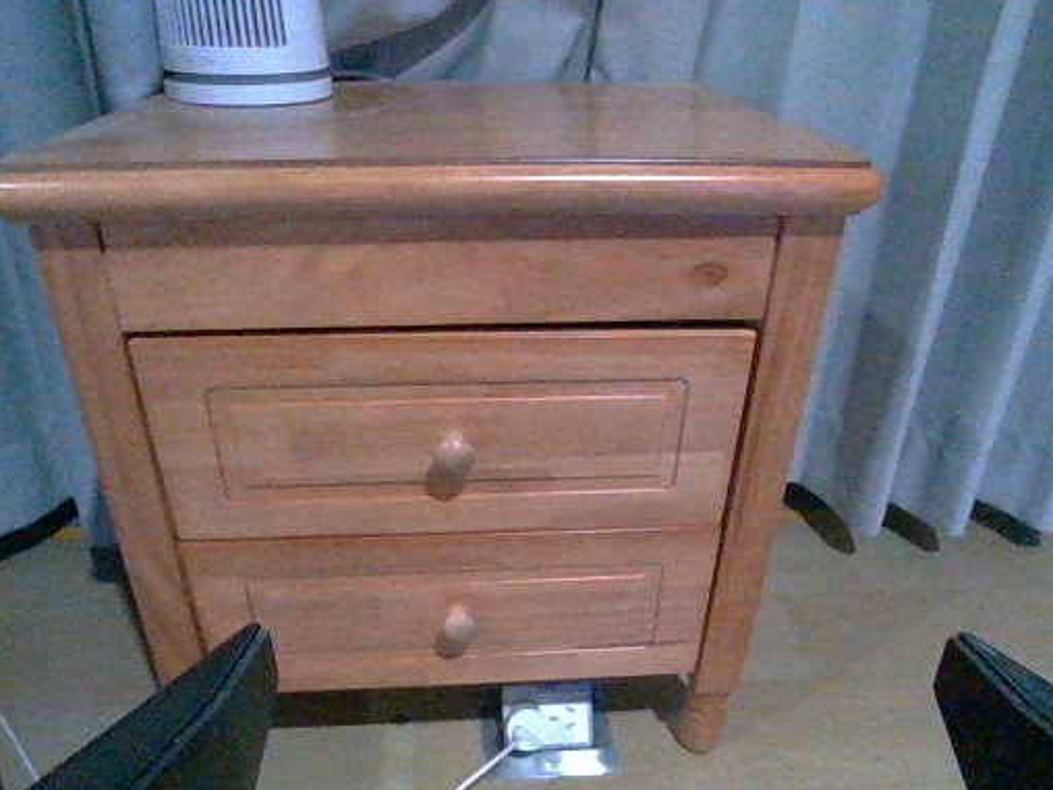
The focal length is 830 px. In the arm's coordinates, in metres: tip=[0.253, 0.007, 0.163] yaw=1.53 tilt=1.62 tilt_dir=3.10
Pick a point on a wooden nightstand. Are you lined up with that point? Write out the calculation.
Wooden nightstand: at (436, 187)
Going straight down, the gripper lands: below the picture
Offset right in the picture ~ -0.054 m
Offset up in the picture ~ 0.351 m
Picture right, in the arm's axes = (cos(yaw), sin(yaw)) = (cos(1.53), sin(1.53)) = (0.041, 0.999)
Picture up, in the arm's axes = (-sin(yaw), cos(yaw)) = (-0.999, 0.041)
Move = offset right * picture right + offset up * picture up = -0.054 * (0.041, 0.999) + 0.351 * (-0.999, 0.041) = (-0.353, -0.040) m
New position = tip + move = (0.253, 0.007) + (-0.353, -0.040) = (-0.100, -0.033) m
Length of the move = sqrt((-0.353)**2 + (-0.040)**2) = 0.355 m
Lined up (within 0.02 m)? 0.355 >= 0.02, so no
